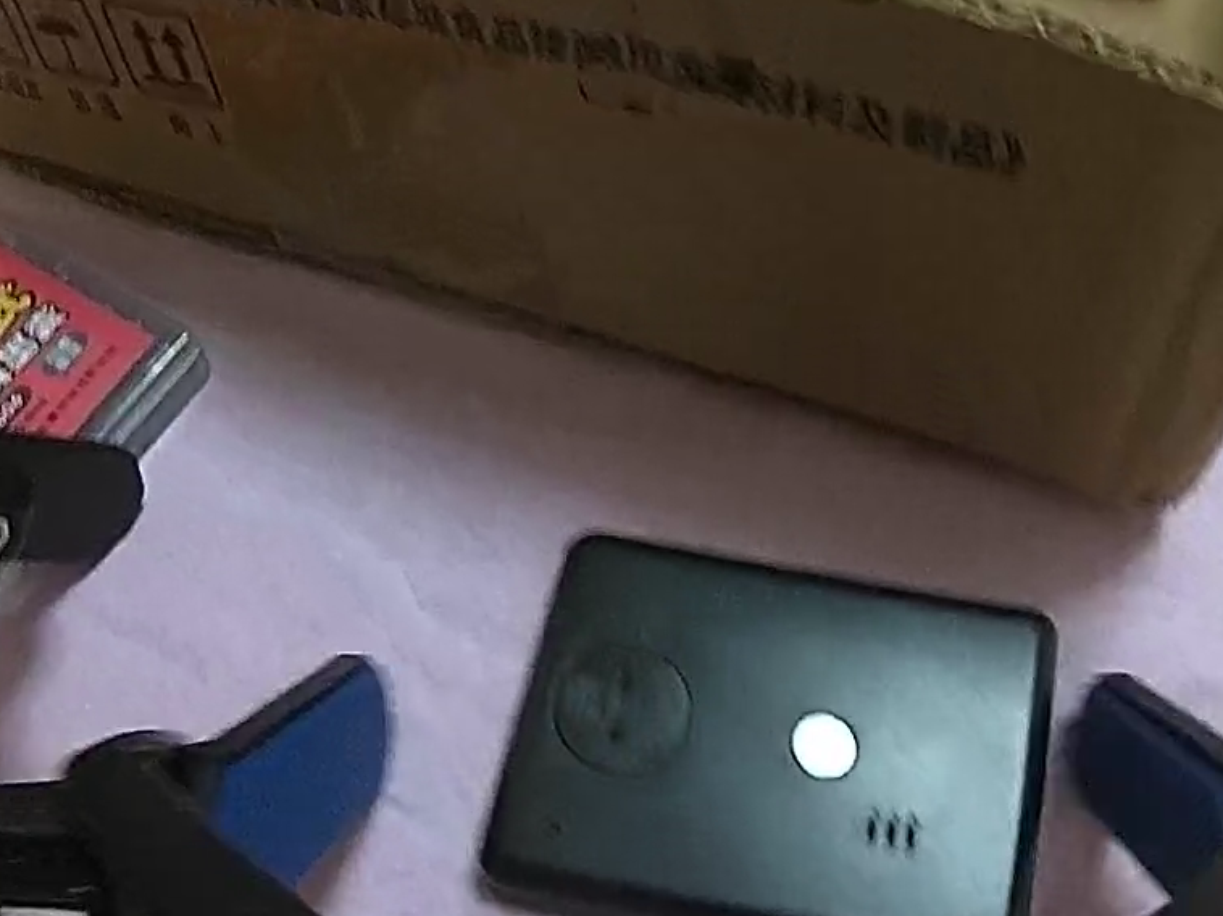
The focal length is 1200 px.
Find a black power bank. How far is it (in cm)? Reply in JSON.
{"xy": [744, 757], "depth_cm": 14.2}
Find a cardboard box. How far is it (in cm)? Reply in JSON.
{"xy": [1004, 187], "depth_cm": 12.7}
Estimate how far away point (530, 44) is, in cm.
13.6
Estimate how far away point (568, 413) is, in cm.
17.9
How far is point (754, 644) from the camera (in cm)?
15.1
